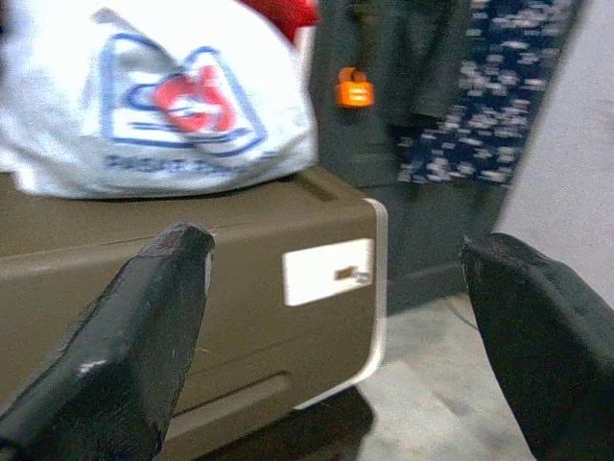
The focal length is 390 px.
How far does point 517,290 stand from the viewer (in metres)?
0.076

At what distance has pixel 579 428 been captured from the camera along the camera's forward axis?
0.204ft

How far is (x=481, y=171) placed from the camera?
42.87 inches

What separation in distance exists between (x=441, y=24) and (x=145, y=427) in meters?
0.927

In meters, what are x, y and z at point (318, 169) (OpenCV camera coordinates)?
(0.015, -0.074, 0.497)

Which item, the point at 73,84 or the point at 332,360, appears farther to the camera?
the point at 332,360

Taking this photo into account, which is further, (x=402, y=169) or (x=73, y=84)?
(x=402, y=169)

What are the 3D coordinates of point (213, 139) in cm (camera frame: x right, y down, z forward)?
(-8.9, -8.5, 37.7)

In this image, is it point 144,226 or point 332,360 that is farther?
point 332,360

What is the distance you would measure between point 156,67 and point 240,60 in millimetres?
87

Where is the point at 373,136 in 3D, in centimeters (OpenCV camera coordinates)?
(16.3, -22.0, 95.0)

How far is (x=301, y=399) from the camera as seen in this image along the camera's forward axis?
1.373 feet

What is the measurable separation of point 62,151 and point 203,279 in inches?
13.01

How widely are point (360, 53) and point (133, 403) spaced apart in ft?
2.838

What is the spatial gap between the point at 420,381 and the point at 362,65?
2.811 feet

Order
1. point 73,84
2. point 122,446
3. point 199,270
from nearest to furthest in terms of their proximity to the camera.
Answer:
point 122,446 → point 199,270 → point 73,84

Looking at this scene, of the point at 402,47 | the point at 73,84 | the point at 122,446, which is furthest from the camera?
the point at 402,47

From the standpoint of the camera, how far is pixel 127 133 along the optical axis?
1.182 feet

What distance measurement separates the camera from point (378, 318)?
1.501ft

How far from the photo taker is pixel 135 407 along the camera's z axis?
0.205ft

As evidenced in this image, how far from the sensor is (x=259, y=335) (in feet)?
1.199

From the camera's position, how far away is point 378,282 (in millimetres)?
441

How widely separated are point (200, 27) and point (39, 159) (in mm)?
195
